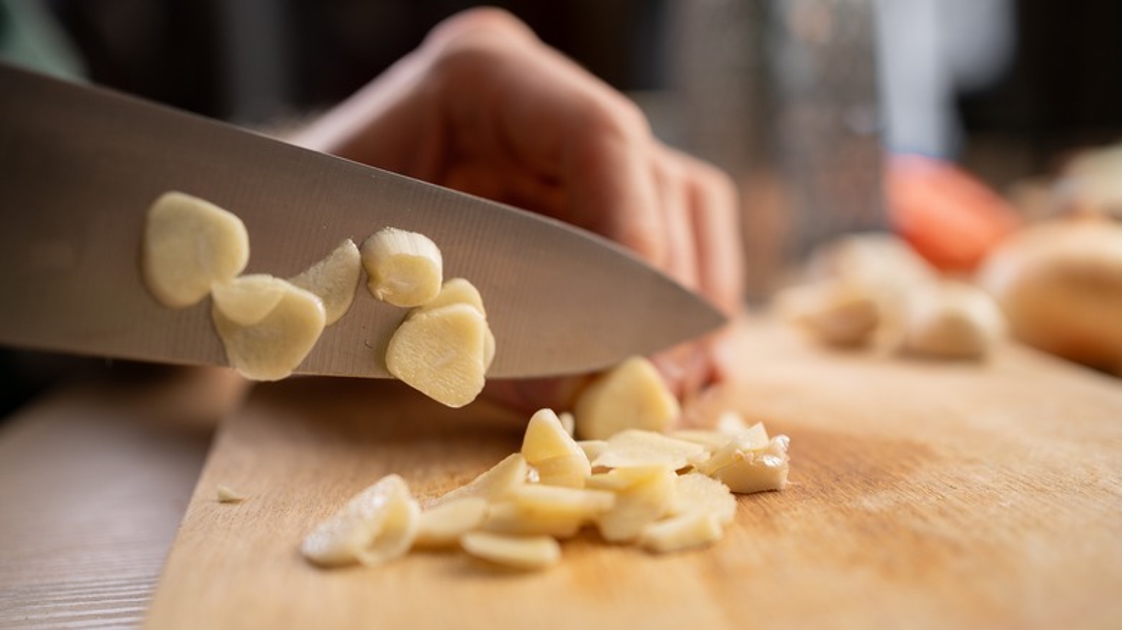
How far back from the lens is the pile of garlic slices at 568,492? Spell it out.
twenty-six centimetres
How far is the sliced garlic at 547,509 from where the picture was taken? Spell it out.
twenty-six centimetres
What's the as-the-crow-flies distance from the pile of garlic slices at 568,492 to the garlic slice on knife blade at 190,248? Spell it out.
eight centimetres
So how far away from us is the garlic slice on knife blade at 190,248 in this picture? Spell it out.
twenty-six centimetres
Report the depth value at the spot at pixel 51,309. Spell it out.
twenty-six centimetres
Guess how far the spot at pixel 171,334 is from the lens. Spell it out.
twenty-seven centimetres
